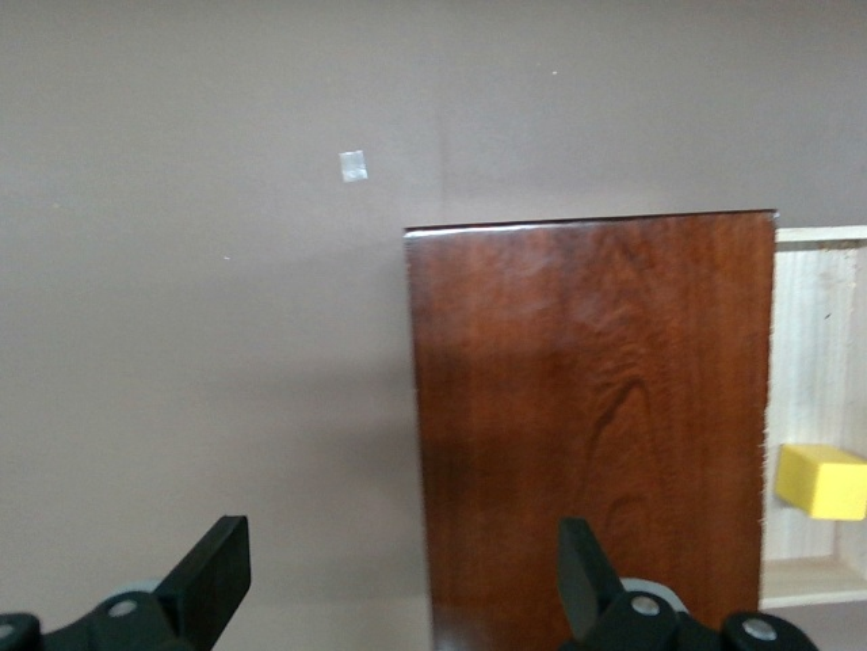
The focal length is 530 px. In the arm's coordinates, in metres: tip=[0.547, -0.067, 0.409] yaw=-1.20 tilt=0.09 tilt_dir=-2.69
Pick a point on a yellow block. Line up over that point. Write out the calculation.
Yellow block: at (820, 478)
Spot straight below the gripper: (420, 368)
Gap right in the picture ≈ 0.334 m
Gap up in the picture ≈ -0.116 m
Picture right, in the arm's axes = (cos(yaw), sin(yaw)) = (cos(-1.20), sin(-1.20)) = (0.362, -0.932)
Picture up, in the arm's axes = (-sin(yaw), cos(yaw)) = (0.932, 0.362)
Move = gap right × picture right + gap up × picture up = 0.334 × (0.362, -0.932) + (-0.116) × (0.932, 0.362) = (0.013, -0.353) m
Goal = tip + move = (0.547, -0.067) + (0.013, -0.353) = (0.560, -0.420) m
Length of the move = √(0.013² + (-0.353)²) = 0.353 m
Lined up to begin with (within 0.02 m)? 0.353 ≥ 0.02, so no
